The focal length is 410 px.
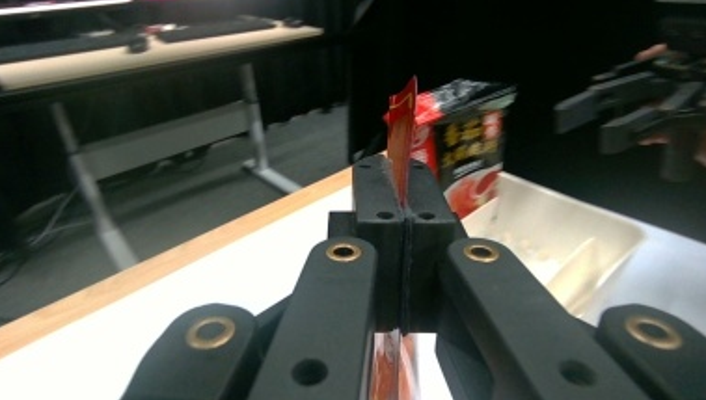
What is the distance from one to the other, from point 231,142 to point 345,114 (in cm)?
81.4

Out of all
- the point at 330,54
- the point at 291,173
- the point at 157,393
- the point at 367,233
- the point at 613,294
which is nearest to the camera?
the point at 157,393

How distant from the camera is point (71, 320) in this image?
1.495 feet

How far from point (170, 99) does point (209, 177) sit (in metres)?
0.442

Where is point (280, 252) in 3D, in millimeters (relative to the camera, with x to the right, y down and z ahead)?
(-95, 69, 534)

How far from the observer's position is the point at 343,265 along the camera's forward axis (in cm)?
7.5

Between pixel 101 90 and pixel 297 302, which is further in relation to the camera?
pixel 101 90

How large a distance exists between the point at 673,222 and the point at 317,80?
7.496 ft

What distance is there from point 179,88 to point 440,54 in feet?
4.547

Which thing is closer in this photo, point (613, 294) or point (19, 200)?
point (613, 294)

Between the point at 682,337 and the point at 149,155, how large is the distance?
1936 millimetres

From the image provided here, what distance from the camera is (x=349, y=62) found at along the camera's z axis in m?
1.580

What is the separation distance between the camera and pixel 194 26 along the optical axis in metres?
1.519

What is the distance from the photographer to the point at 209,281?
48.8cm

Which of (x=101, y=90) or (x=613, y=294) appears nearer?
(x=613, y=294)

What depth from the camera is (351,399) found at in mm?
47

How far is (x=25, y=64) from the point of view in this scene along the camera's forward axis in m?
1.144

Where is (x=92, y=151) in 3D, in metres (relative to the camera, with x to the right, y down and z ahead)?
(-1.012, -0.187, 1.585)

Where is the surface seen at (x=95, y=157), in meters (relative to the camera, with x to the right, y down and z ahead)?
(-1.007, -0.167, 1.600)

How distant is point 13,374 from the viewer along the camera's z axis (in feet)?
1.258

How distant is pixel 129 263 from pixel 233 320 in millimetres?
1677

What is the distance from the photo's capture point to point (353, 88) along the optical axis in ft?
5.342

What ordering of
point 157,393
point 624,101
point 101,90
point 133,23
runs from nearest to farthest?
point 157,393 → point 624,101 → point 101,90 → point 133,23
